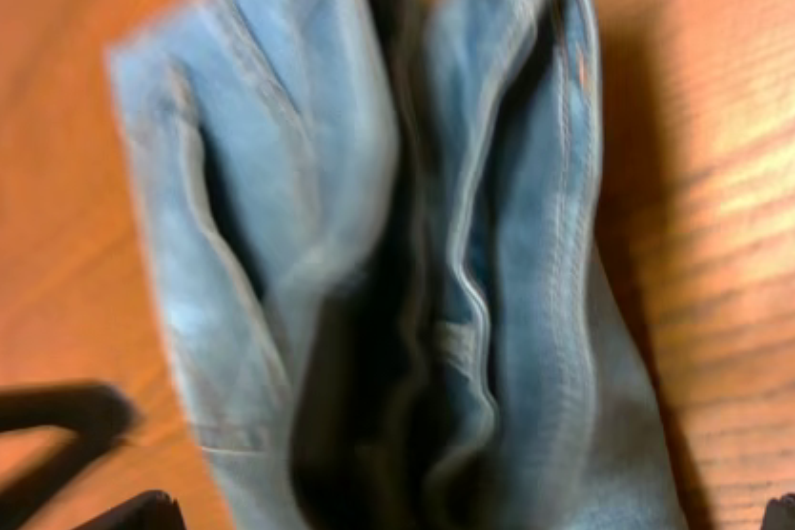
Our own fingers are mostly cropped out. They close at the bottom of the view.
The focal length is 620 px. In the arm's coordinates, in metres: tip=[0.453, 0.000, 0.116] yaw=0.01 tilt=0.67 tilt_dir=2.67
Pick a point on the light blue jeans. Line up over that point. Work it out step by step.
Light blue jeans: pixel (445, 403)
Going straight down, the gripper lands at: (698, 366)
Offset right in the image ~ -0.053 m
Offset up in the image ~ -0.006 m
Image right, in the arm's axes = (cos(yaw), sin(yaw)) = (cos(0.01), sin(0.01)) = (1.000, 0.010)
Image up, in the arm's axes = (-sin(yaw), cos(yaw)) = (-0.010, 1.000)
Move = offset right * image right + offset up * image up = -0.053 * (1.000, 0.010) + (-0.006) * (-0.010, 1.000) = (-0.053, -0.007) m
Goal = tip + move = (0.453, 0.000) + (-0.053, -0.007) = (0.400, -0.007) m
Distance to move = sqrt((-0.053)**2 + (-0.007)**2) = 0.053 m
Already lined up (within 0.02 m)? 0.053 >= 0.02, so no
